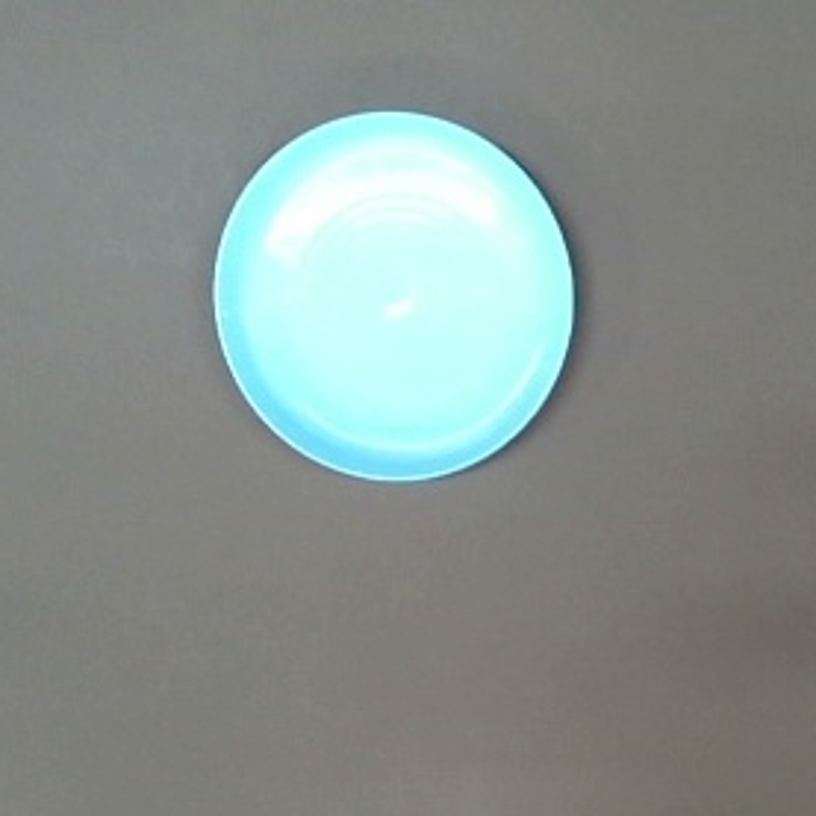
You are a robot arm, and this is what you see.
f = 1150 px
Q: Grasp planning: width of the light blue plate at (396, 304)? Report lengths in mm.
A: Around 184 millimeters.
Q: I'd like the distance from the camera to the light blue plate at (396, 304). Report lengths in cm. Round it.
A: Around 59 centimeters.
